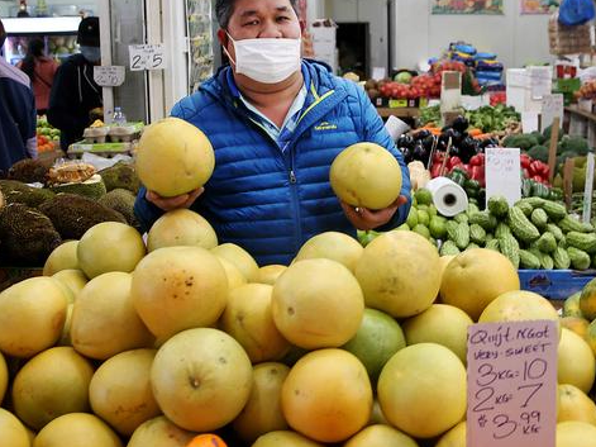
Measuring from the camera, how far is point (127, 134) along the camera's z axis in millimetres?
4962

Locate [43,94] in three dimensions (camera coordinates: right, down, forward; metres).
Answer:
(-3.07, -1.57, 9.57)

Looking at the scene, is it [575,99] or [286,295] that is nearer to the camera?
[286,295]

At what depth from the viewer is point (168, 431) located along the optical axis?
1357 mm

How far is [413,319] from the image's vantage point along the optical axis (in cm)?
155

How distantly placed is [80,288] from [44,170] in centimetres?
241

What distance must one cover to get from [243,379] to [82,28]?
17.1ft

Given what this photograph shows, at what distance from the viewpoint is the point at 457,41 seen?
14.0 metres

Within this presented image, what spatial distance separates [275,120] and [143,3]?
3.23 metres

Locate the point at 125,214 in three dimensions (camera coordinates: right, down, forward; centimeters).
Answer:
(-76, -4, 348)

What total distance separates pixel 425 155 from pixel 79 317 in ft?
13.9

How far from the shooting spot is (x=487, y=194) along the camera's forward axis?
3701mm

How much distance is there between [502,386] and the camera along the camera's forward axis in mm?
1230

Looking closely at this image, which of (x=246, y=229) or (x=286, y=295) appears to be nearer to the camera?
(x=286, y=295)

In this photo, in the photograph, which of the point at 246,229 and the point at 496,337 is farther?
the point at 246,229

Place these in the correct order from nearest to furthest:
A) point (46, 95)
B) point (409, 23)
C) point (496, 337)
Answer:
point (496, 337) → point (46, 95) → point (409, 23)

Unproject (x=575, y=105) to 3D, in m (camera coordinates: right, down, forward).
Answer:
(4.36, -1.85, 11.95)

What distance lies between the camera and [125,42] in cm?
567

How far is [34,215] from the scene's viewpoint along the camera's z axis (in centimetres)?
281

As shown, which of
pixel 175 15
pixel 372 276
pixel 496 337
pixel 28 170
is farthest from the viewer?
pixel 175 15

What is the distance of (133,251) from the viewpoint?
177cm

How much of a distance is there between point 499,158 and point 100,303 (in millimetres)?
2637

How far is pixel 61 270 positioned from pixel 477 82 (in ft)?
29.4
